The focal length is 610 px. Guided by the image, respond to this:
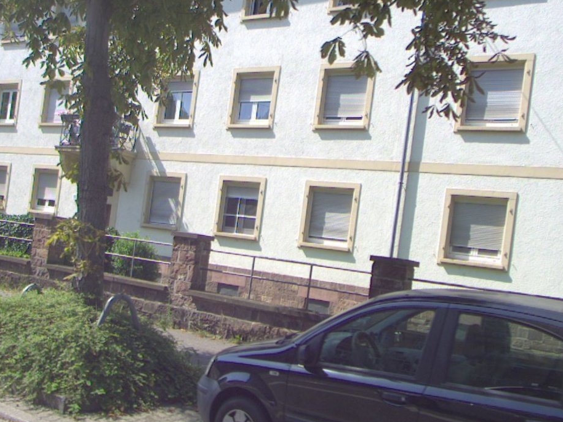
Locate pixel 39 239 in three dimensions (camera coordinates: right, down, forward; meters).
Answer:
(-5.00, 0.56, 12.13)

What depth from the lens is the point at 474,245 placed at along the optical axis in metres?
14.4

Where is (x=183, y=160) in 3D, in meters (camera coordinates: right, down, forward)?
(-2.97, -1.44, 18.16)

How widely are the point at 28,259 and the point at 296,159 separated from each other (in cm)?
733

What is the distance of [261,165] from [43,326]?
11430 mm

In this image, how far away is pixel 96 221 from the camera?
6416mm

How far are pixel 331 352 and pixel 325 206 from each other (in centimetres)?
1166

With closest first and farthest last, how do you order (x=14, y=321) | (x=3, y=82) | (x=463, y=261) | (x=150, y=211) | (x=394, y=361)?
(x=394, y=361)
(x=14, y=321)
(x=463, y=261)
(x=150, y=211)
(x=3, y=82)

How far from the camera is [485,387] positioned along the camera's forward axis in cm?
432

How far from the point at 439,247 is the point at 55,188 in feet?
43.6

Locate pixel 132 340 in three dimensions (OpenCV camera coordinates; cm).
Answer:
(-154, 129, 611)

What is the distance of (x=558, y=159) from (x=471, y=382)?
10.9 m

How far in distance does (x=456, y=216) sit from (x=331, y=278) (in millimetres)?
3329

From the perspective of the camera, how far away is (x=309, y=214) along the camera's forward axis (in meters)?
16.2

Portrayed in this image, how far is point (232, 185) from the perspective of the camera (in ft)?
57.2

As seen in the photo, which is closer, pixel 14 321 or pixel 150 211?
pixel 14 321

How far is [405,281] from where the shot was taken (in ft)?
28.4

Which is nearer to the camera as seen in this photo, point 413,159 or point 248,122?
point 413,159

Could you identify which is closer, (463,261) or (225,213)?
(463,261)

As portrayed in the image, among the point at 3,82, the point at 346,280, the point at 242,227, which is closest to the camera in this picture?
the point at 346,280

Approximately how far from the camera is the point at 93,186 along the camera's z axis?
21.0 ft

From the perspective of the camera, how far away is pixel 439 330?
155 inches

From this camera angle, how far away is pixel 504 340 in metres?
4.26
